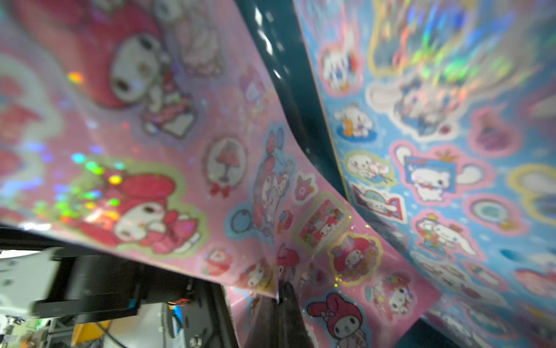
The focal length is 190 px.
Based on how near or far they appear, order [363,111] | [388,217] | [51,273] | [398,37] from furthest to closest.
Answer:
1. [51,273]
2. [388,217]
3. [363,111]
4. [398,37]

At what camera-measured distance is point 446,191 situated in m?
0.077

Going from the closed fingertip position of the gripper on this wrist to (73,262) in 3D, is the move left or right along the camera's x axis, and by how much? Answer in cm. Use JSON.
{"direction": "left", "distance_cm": 21.8}

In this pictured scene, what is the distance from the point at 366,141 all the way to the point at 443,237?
51mm

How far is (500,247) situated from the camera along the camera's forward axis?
0.068m

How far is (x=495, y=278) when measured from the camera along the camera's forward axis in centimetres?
7.7

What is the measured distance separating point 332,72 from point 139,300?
30.2 cm

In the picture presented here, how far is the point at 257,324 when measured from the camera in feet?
0.217

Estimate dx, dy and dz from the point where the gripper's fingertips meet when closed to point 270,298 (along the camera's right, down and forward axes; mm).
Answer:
(-3, -5, -16)

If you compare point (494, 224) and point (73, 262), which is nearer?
point (494, 224)

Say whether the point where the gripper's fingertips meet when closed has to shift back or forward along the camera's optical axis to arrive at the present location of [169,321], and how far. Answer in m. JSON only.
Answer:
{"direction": "forward", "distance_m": 0.222}

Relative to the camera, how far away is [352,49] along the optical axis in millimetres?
64

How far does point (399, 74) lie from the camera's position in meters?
0.061

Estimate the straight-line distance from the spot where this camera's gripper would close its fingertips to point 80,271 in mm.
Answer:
236

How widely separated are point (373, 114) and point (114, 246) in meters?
0.099

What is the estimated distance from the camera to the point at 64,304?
186mm

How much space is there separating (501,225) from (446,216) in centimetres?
2.0

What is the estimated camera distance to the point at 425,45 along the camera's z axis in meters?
0.052

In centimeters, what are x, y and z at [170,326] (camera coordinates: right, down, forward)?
(-16.9, 22.1, 31.2)

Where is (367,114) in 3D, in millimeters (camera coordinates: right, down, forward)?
(36, -24, 77)

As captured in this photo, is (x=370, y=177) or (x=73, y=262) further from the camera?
(x=73, y=262)

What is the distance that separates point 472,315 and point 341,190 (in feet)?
0.280

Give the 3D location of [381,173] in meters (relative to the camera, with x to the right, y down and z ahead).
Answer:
(0.046, -0.002, 0.084)

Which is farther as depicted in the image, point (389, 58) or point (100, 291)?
point (100, 291)

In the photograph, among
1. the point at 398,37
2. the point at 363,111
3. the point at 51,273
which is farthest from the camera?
the point at 51,273

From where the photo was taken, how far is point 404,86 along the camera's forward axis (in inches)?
2.44

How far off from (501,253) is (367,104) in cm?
6.9
